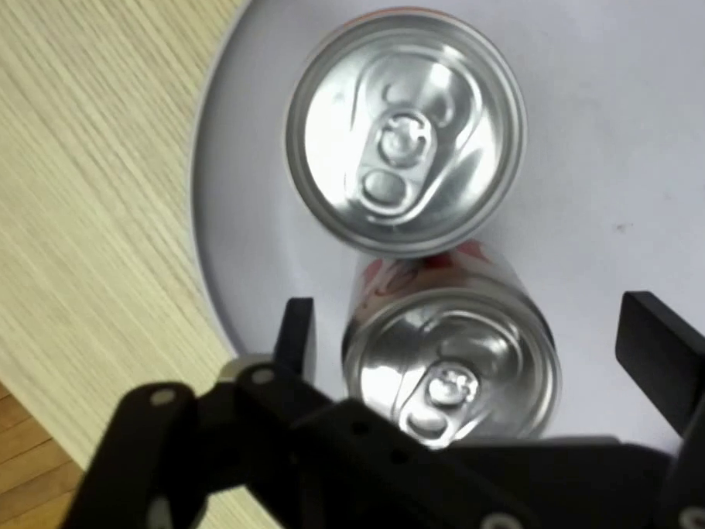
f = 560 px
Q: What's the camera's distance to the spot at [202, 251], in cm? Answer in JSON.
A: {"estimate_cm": 22.9}
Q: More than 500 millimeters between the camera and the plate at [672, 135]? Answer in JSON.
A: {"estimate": false}
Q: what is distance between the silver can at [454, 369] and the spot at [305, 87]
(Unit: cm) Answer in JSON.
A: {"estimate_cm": 7.9}
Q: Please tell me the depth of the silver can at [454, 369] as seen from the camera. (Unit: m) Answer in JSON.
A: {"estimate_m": 0.146}
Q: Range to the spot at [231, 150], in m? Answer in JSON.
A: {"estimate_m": 0.220}
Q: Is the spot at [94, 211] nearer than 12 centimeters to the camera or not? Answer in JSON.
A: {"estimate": false}
